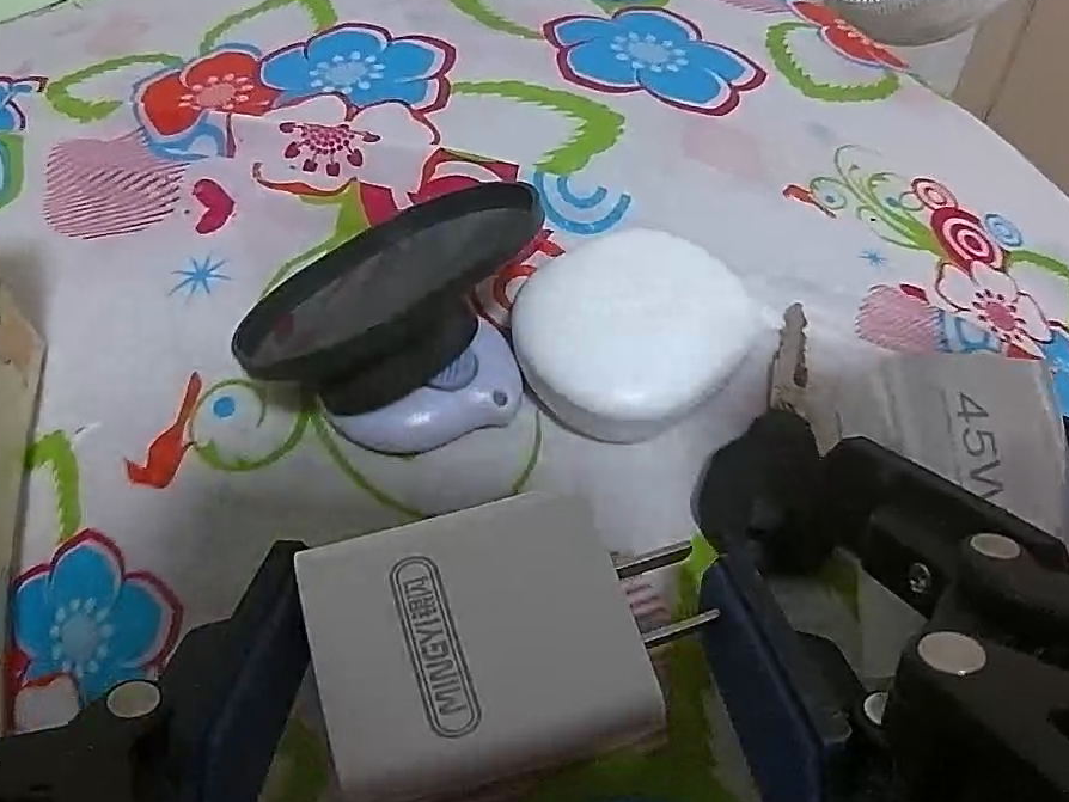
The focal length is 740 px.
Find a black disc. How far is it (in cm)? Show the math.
Location: (385, 279)
Endpoints: (267, 383), (543, 221)
Apparent size = sqrt((543 - 267)^2 + (383 - 221)^2) = 320 px
Actual size ≈ 6.5 cm
Distance from the camera = focal length * actual size / apparent size = 740 * 6.5 / 320 = 15.0 cm
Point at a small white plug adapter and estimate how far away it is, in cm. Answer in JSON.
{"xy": [469, 644], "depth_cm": 9.3}
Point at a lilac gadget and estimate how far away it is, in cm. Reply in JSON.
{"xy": [433, 398], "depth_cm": 14.9}
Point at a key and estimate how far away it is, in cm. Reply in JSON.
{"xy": [786, 369], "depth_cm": 16.6}
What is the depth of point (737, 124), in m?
0.23
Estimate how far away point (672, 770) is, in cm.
11.4
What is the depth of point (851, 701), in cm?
6.7
